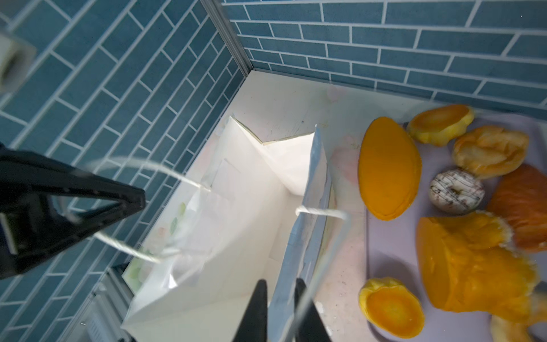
**Does the speckled ball fall inside the left half of the frame?**
no

**If you stood in front of the camera looking at it, would the speckled ball be on your right?**
no

**Rotate this image 180 degrees: would the speckled ball then appear lower than the thick cylinder loaf?**
yes

